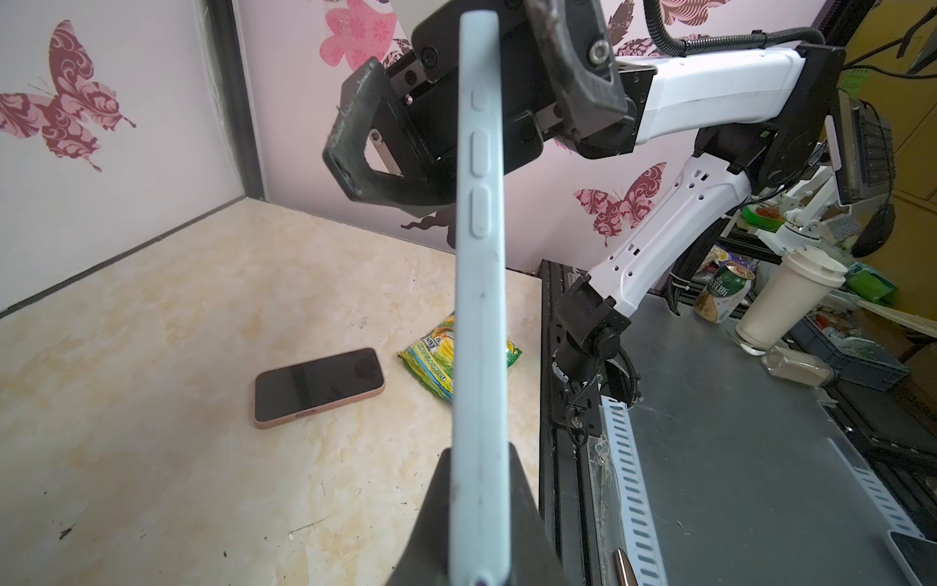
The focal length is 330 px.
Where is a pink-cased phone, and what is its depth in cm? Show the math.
Position in the image: (316, 386)
Edges: (308, 360), (322, 411)
Apparent span = sqrt((322 - 308)**2 + (411 - 360)**2) = 53 px
True span ~ 7.0 cm
Distance from the camera = focal length * true span / apparent span = 330 * 7.0 / 53 = 43.6 cm
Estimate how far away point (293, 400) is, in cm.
39.3
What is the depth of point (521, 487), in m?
0.07
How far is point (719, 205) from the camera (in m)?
0.36
